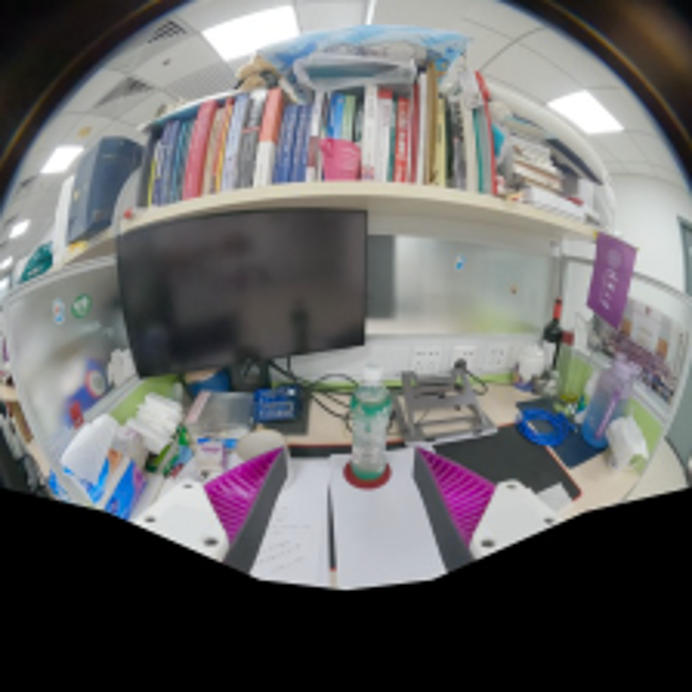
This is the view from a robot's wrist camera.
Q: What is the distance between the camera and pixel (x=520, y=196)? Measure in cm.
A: 37.7
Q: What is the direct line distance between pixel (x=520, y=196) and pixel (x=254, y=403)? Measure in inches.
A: 29.4
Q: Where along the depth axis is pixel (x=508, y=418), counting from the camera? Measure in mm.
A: 581
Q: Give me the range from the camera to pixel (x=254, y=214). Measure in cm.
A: 46.4
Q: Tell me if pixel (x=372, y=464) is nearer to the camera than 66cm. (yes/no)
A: Yes.
